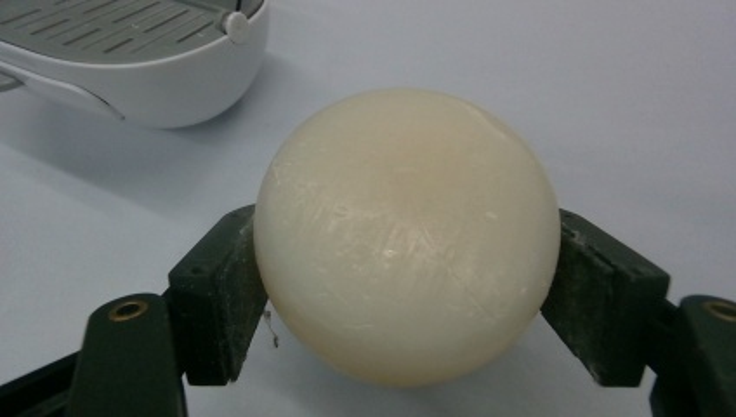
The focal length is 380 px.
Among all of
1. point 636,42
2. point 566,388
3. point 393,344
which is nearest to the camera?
point 393,344

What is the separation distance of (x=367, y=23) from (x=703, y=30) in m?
0.160

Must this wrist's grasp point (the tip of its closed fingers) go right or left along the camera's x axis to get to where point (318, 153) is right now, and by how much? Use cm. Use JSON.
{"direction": "left", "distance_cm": 1.9}

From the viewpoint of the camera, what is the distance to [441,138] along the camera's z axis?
2.94 inches

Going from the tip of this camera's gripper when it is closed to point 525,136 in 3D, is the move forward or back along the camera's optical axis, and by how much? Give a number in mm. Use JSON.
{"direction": "forward", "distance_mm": 44}

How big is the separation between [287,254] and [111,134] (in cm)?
14.9

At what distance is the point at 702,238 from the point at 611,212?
0.030 meters

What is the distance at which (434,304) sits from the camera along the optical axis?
0.064 m

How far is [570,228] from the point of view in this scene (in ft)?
0.267

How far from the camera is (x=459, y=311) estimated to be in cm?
6.4

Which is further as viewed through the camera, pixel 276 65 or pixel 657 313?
pixel 276 65

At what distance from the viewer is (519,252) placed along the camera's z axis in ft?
0.227

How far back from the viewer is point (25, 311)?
134mm

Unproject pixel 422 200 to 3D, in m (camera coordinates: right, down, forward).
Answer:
(0.010, -0.001, 0.069)

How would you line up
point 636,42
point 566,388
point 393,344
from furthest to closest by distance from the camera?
point 636,42 > point 566,388 > point 393,344

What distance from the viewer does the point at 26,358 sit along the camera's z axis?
0.414 feet

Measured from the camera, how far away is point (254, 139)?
16.4cm

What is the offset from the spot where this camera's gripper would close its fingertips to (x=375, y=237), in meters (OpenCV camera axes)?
(-0.007, -0.001, -0.045)

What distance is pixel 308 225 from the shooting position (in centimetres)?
7.0

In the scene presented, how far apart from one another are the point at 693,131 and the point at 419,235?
6.08 inches

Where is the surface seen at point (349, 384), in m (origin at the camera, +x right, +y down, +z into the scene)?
(-0.005, 0.055, 0.117)

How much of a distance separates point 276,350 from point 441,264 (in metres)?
0.073

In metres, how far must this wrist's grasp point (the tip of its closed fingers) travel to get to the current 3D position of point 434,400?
0.053

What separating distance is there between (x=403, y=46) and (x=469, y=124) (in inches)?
4.92

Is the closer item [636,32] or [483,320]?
[483,320]

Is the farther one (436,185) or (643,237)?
(643,237)

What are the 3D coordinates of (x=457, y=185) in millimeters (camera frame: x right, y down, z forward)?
(17, -4, 71)
